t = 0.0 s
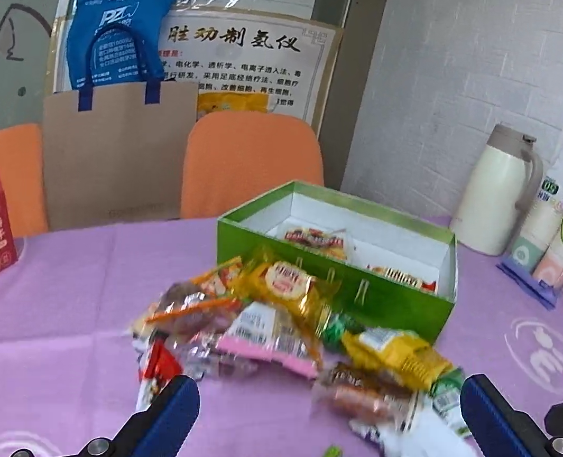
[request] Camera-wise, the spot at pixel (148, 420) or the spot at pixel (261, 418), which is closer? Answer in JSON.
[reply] {"result": "spot at pixel (148, 420)"}
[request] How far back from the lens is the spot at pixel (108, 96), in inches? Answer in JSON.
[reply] {"result_in": 26.8}
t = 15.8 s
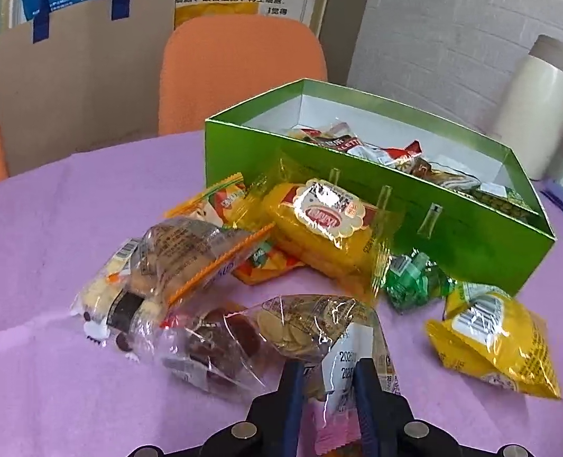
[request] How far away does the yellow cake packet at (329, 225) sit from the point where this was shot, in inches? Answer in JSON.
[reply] {"result_in": 7.2}
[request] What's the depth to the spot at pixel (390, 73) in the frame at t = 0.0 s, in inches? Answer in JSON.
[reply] {"result_in": 38.0}
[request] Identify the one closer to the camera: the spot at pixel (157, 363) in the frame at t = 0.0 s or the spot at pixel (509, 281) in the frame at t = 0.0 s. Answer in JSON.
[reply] {"result": "spot at pixel (157, 363) in the frame at t = 0.0 s"}
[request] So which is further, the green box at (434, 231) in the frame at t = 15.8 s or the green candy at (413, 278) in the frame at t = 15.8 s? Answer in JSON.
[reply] {"result": "green box"}
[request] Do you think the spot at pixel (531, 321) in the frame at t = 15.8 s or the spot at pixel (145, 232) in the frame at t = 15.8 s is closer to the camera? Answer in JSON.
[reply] {"result": "spot at pixel (531, 321) in the frame at t = 15.8 s"}
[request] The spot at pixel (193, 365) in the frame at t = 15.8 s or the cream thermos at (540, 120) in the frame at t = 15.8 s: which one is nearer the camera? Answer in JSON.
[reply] {"result": "spot at pixel (193, 365) in the frame at t = 15.8 s"}
